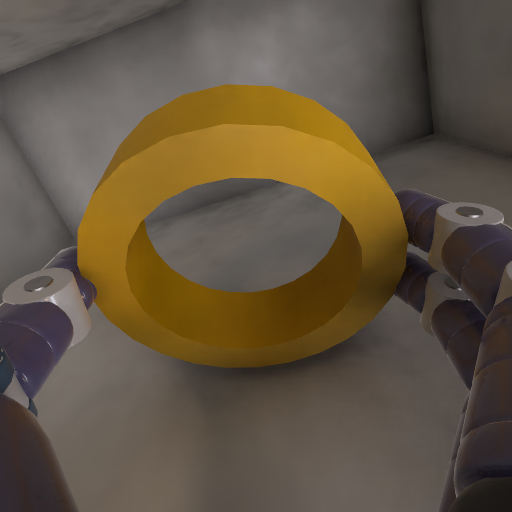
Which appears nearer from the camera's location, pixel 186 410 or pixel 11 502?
pixel 11 502

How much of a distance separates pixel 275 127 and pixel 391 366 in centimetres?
10.4

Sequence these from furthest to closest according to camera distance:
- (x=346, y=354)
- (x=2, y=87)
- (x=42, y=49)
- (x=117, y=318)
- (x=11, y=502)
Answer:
(x=2, y=87) → (x=42, y=49) → (x=346, y=354) → (x=117, y=318) → (x=11, y=502)

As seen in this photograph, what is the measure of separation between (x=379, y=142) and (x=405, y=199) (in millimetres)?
316

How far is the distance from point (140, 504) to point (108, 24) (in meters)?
0.36

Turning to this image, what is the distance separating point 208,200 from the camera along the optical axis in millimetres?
425

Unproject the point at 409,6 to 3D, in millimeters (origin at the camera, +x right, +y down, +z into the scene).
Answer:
(145, -236, 343)

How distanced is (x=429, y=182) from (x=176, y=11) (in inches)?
11.00

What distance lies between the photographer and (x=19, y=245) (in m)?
0.35

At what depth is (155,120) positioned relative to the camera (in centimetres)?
10.2

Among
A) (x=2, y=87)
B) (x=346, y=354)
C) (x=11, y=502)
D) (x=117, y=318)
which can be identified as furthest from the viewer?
(x=2, y=87)

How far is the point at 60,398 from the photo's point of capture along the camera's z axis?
0.19 meters

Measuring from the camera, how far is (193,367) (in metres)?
0.18

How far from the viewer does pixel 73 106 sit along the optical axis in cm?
37.9

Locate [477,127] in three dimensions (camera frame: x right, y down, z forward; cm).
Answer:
(18.8, -10.9, 30.9)

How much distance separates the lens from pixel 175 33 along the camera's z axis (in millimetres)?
351

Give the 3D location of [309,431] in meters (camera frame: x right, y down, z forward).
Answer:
(0.019, 0.062, 0.128)

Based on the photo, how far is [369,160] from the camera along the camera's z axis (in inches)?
3.88

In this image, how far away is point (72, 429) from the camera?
16.6 centimetres

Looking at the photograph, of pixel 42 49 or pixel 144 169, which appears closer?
pixel 144 169

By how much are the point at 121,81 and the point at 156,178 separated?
33.7 cm

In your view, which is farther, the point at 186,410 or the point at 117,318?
the point at 186,410

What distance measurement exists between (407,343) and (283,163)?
9.9cm
